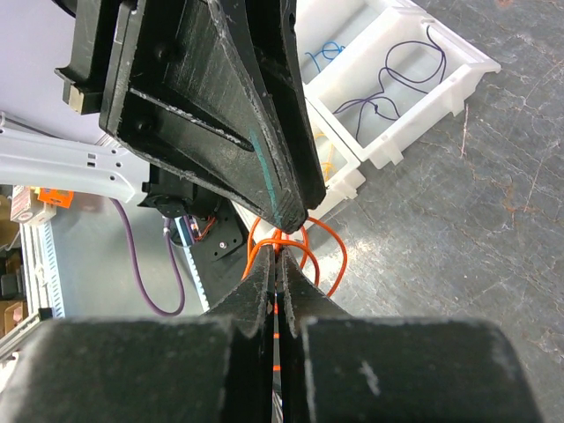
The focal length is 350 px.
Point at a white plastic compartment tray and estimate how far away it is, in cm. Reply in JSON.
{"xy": [349, 78], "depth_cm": 43.2}
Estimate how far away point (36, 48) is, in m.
0.56
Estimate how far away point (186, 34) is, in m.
0.12
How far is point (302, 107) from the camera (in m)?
0.14
